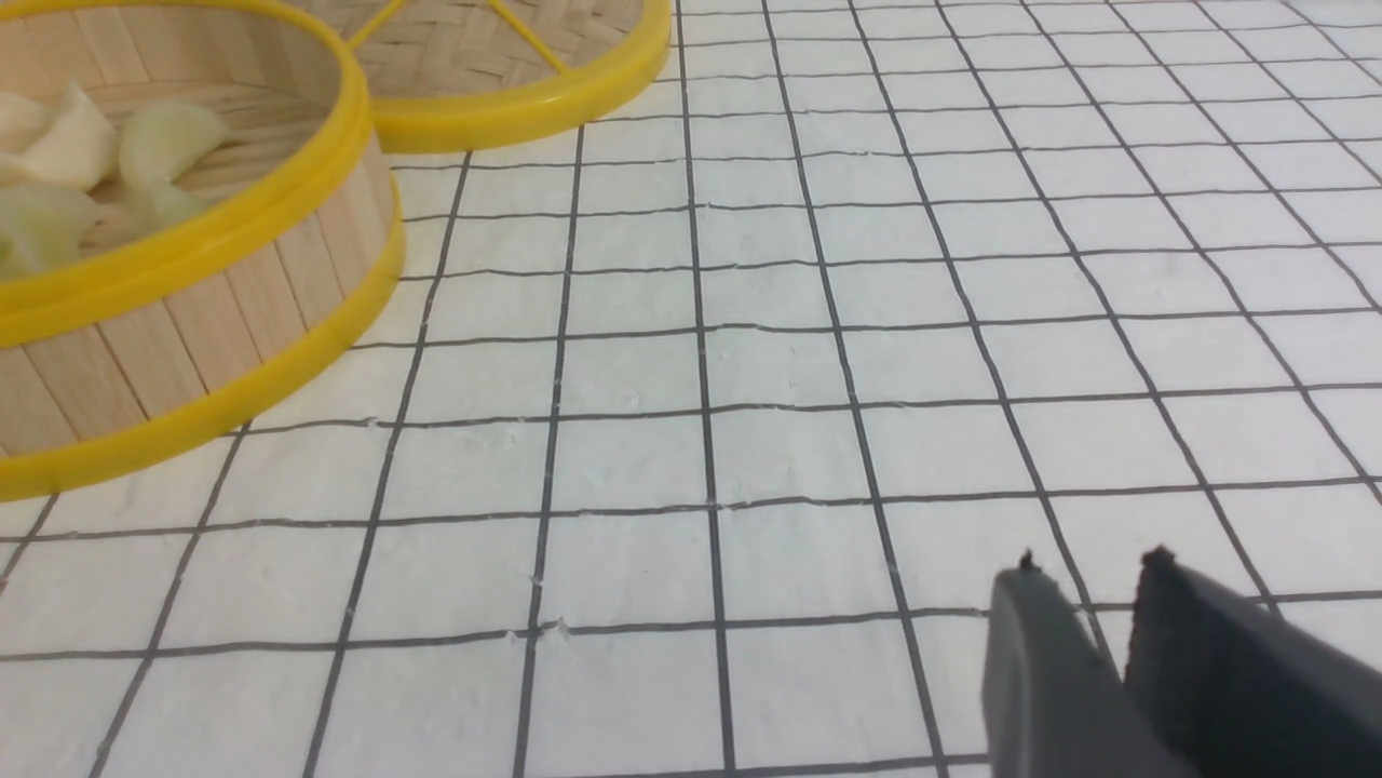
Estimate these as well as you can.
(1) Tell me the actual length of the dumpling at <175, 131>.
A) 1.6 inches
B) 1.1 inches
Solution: A
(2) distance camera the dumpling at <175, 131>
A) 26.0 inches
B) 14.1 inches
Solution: B
